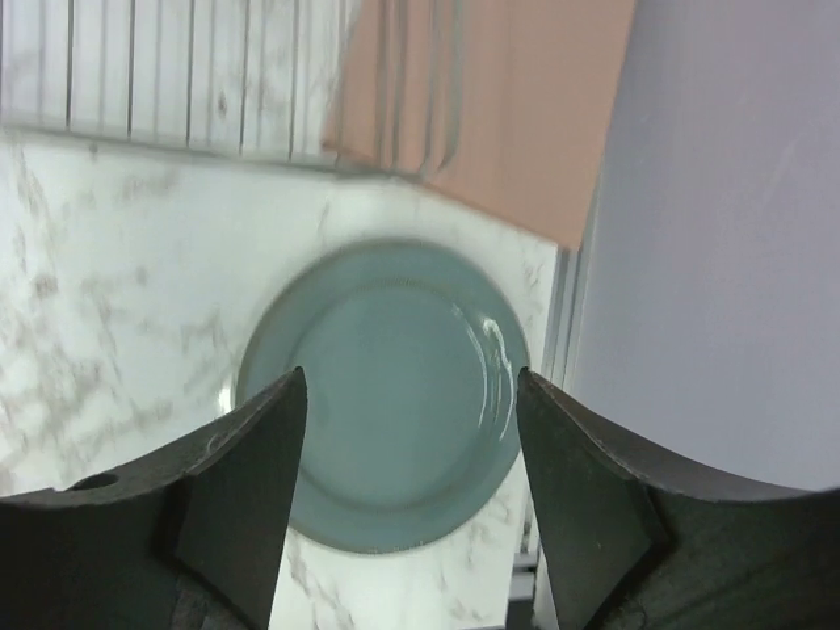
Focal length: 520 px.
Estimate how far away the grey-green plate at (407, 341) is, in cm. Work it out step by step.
True size ≈ 21.7 cm
Opposite edges: (331, 258), (452, 530)
Size in the image = √((452 - 331)² + (530 - 258)²) = 298 px
Depth = focal length · true size / size in the image = 520 · 21.7 / 298 = 37.9 cm
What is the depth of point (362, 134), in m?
0.36
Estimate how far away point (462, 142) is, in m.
0.39
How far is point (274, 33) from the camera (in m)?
0.34
